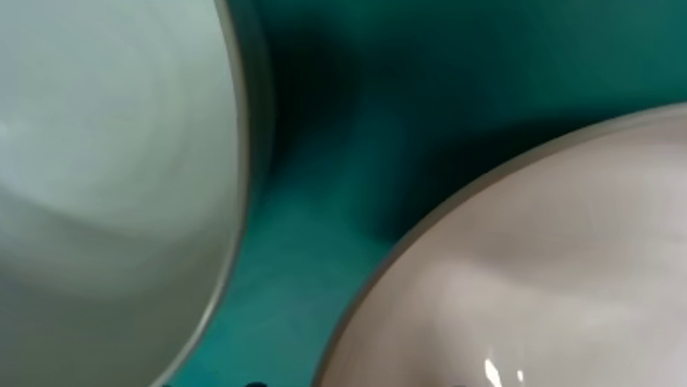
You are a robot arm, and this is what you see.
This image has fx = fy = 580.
Prompt: what is distance of the surface at [484, 336] to the camera
Give it in millimetres. A rough figure will do.
Response: 118

Prompt: Depth estimate for the surface at [191, 182], please. Give it in millimetres. A rough figure will do.
Response: 126

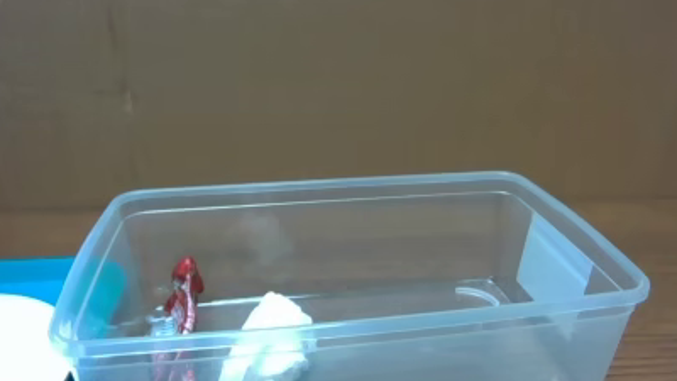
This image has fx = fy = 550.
Prompt: what is distance of the surface at [368, 205] to the camera
Give it in millimetres. A rough figure will do.
Response: 442

Prompt: Depth estimate for the surface at [209, 171], please. Give it in millimetres. A rough figure will do.
Response: 622

